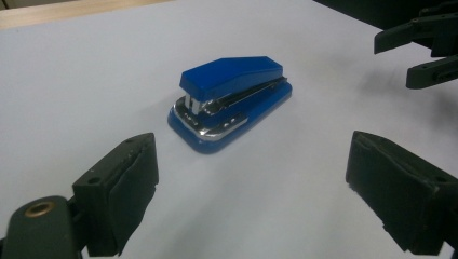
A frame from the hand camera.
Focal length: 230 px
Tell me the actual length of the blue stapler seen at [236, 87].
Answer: 113 mm
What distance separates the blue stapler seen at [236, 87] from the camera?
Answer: 185 mm
